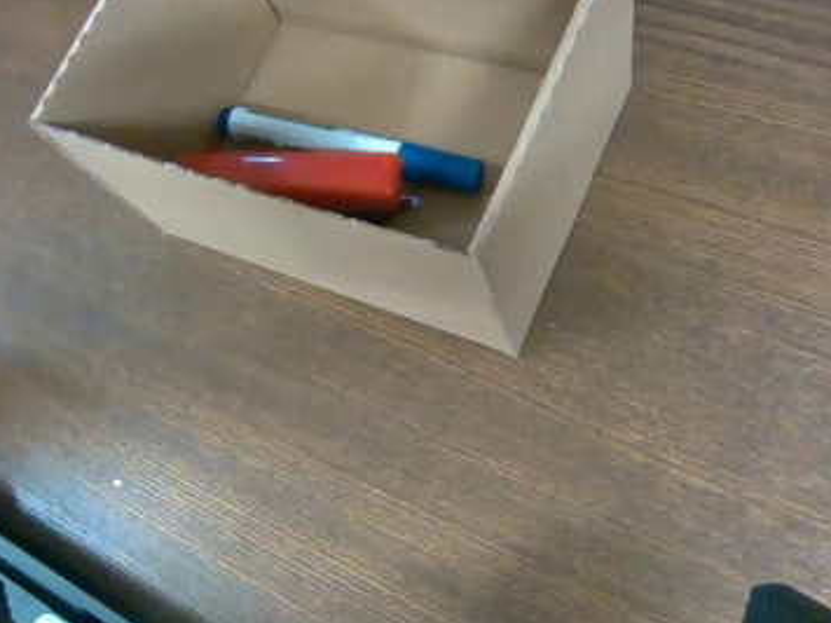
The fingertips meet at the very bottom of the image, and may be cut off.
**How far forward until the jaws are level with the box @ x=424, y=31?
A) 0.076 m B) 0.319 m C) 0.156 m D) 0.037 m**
B)

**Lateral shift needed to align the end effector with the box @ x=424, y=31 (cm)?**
1.9 cm right

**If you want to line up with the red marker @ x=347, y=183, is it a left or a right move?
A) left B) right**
A)

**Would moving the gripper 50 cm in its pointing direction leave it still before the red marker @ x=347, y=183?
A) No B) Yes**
A)

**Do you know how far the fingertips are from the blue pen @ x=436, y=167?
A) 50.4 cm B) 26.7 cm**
B)

